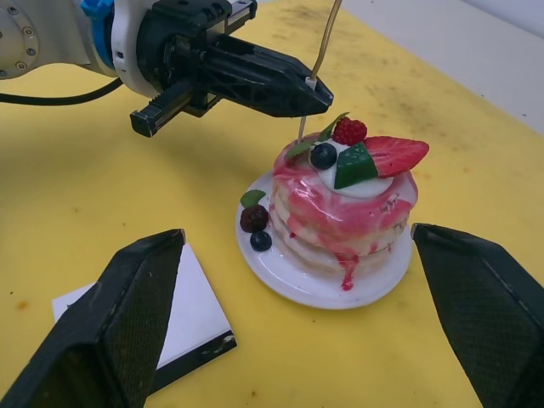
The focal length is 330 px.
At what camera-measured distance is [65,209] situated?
0.24 m

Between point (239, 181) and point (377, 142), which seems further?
point (239, 181)

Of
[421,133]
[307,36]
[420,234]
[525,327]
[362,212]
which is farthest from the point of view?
[307,36]

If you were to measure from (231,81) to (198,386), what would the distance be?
0.537ft

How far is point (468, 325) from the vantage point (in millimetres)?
76

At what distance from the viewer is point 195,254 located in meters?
0.22

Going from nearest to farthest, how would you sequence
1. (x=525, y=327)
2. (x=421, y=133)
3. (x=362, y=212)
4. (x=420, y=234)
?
(x=525, y=327), (x=420, y=234), (x=362, y=212), (x=421, y=133)

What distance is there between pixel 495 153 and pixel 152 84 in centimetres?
30.8

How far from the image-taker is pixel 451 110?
1.166 feet

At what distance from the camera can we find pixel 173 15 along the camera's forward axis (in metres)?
0.17

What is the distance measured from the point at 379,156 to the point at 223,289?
4.80 inches

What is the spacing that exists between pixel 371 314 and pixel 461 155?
0.19 meters

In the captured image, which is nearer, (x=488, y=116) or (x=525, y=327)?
(x=525, y=327)

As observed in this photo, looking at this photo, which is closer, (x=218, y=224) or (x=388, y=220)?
(x=388, y=220)

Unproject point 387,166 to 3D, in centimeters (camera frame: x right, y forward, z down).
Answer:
(6.1, 17.4, -1.9)

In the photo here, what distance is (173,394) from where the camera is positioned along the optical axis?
0.562 feet

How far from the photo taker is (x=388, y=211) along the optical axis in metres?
0.17

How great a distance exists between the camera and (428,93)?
37.3 centimetres

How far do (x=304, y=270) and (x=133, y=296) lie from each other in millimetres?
147

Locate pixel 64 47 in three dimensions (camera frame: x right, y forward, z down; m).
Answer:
(-0.128, 0.206, -0.097)

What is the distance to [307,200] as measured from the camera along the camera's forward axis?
0.18 m

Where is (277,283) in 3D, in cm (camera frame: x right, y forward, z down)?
(0.4, 20.3, 4.9)

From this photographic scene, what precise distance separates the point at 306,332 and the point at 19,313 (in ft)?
0.55
